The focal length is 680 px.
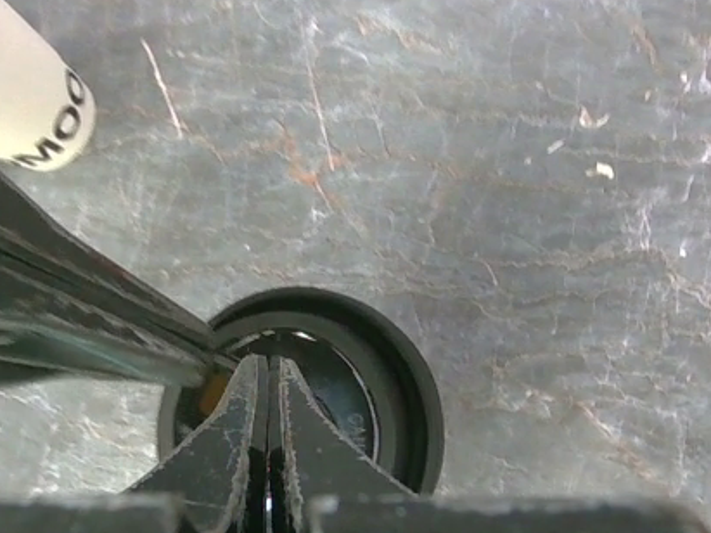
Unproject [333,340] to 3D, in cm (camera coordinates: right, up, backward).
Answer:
(-0.7, -2.1, -19.0)

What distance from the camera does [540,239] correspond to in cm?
30.8

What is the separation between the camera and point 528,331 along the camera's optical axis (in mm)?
301

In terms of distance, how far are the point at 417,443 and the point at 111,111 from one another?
0.281m

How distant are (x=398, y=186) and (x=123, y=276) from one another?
217 mm

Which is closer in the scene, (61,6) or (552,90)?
(552,90)

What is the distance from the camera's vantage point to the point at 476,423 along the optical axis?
29.8 cm

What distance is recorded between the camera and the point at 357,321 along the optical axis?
199 millimetres

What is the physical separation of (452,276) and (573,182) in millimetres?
66

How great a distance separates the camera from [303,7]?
36.1 cm

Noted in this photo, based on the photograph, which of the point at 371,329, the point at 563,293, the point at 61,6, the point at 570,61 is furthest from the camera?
the point at 61,6

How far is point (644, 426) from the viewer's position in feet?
0.929

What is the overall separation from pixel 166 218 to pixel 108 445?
0.401 ft

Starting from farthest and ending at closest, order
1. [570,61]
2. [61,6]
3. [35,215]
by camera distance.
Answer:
[61,6] → [570,61] → [35,215]

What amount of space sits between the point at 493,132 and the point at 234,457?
0.860 ft

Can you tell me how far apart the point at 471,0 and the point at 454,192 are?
3.85 inches

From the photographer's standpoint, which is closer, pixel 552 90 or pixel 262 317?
pixel 262 317

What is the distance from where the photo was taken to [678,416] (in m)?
0.281

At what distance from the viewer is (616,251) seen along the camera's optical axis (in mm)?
300

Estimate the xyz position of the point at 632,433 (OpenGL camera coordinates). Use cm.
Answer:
(11.0, -6.7, -28.4)

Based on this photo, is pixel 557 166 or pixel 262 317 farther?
pixel 557 166

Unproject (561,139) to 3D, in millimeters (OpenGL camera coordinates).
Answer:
(91, 57, -315)

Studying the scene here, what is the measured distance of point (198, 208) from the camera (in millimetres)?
351
